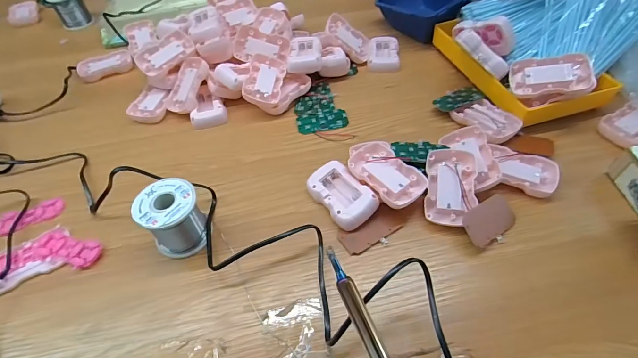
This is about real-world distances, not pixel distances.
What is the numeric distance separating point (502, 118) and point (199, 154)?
0.413m

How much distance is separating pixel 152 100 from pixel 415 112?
1.309ft

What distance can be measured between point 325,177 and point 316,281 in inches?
4.90

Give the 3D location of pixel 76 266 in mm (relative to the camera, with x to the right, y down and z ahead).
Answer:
(-263, 95, 376)

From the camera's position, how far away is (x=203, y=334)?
32.9 centimetres

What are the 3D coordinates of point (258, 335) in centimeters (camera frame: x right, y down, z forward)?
(-5.7, 14.7, 32.4)

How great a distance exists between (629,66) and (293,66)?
47.3cm

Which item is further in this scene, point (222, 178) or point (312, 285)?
point (222, 178)

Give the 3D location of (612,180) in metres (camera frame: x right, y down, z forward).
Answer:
(0.348, 0.002, 0.412)

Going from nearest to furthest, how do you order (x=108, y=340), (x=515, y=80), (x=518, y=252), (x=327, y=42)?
(x=108, y=340) → (x=518, y=252) → (x=515, y=80) → (x=327, y=42)

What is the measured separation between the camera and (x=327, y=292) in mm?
350

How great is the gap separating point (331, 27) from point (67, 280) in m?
0.499

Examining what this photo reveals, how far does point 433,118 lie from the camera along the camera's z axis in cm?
49.0

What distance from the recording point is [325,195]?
15.85 inches

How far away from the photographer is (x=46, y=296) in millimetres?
365

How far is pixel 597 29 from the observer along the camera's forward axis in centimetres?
46.9

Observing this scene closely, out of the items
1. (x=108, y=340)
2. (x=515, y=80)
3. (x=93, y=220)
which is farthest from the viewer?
(x=515, y=80)

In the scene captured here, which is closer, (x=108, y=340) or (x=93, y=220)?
(x=108, y=340)

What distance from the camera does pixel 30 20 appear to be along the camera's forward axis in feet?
2.468

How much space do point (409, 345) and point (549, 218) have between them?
0.220 metres

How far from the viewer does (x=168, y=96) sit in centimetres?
54.1

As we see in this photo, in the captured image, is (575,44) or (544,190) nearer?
(544,190)

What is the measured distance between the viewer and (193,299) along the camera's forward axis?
0.352 meters
